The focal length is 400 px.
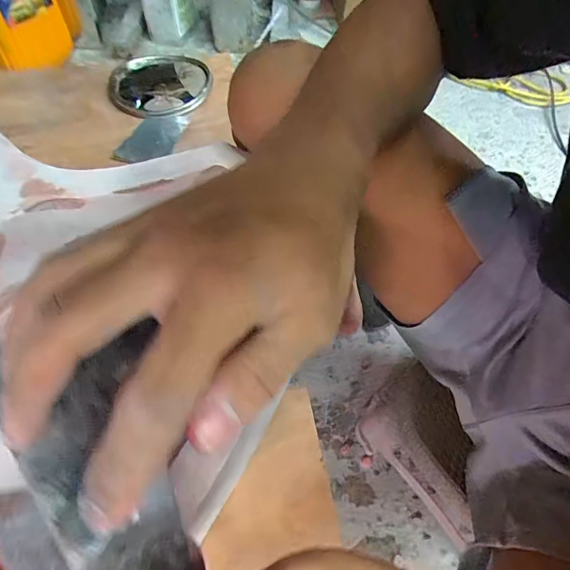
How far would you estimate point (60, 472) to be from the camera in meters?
0.145

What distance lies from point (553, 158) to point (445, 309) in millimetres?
832

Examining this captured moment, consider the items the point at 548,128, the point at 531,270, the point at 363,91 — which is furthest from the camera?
the point at 548,128

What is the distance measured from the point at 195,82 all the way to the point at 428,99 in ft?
1.465

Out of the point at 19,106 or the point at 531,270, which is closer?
the point at 531,270

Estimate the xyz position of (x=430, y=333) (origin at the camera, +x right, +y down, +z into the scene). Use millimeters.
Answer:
(151, 50, 419)

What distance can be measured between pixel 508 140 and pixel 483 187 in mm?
817

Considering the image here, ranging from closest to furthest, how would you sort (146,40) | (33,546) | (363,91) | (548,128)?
(33,546) < (363,91) < (548,128) < (146,40)

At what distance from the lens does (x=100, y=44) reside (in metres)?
1.331

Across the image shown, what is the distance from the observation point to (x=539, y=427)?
0.319 metres

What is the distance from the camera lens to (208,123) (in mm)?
596

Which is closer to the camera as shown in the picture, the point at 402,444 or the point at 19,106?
the point at 402,444

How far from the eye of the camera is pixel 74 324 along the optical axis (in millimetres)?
132

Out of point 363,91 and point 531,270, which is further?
point 531,270

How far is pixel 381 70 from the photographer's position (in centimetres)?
26.9

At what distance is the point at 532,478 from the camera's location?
332 mm

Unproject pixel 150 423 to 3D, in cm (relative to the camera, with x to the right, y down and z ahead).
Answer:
(-3.9, 4.0, 11.8)

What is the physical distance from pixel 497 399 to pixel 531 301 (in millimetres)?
92

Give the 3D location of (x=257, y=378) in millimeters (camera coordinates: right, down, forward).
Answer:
(-10, 33, 143)

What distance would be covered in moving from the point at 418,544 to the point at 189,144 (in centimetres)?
63.3

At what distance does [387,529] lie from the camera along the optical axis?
0.556m

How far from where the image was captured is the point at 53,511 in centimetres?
13.8

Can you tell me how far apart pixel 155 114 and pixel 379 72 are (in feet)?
1.412
